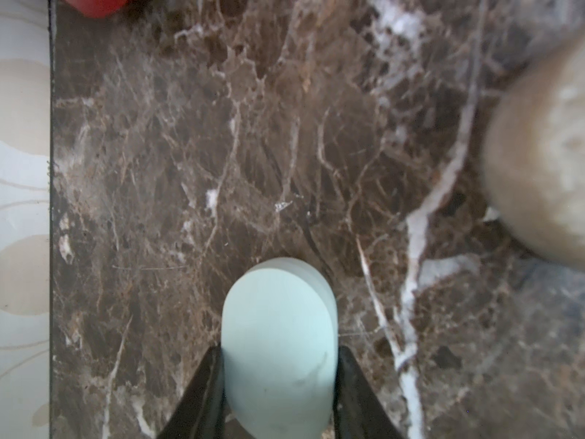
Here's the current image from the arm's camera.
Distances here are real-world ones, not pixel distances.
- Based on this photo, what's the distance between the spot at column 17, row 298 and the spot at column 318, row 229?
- approximately 0.227 metres
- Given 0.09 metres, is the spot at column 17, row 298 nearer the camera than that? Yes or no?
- no
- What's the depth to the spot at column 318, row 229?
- approximately 0.099 metres
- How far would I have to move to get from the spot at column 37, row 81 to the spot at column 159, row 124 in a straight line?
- approximately 0.130 metres
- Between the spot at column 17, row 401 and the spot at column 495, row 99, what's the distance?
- approximately 0.331 metres
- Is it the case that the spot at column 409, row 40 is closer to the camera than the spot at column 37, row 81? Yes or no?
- yes
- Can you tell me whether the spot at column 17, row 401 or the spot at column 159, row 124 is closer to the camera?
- the spot at column 159, row 124
